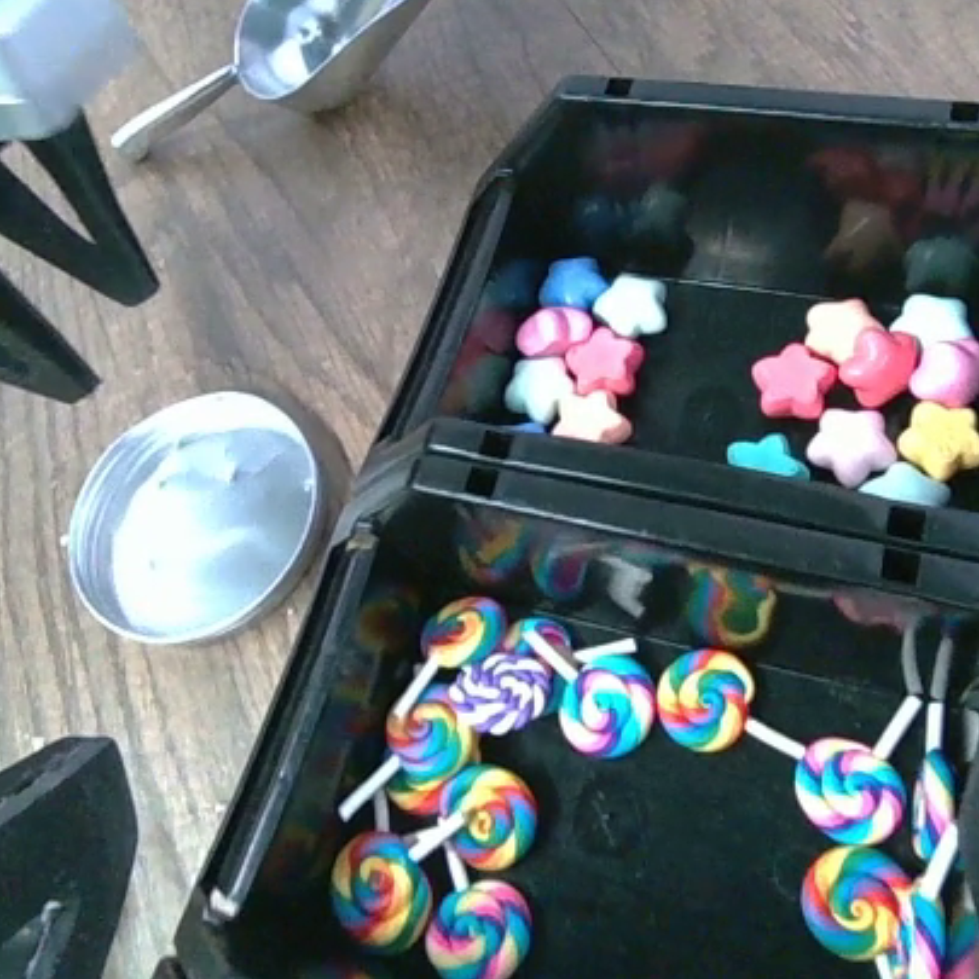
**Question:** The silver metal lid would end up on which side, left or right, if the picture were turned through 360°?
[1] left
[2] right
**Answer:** [1]

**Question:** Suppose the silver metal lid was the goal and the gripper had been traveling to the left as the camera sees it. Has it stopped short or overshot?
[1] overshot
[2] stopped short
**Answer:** [2]

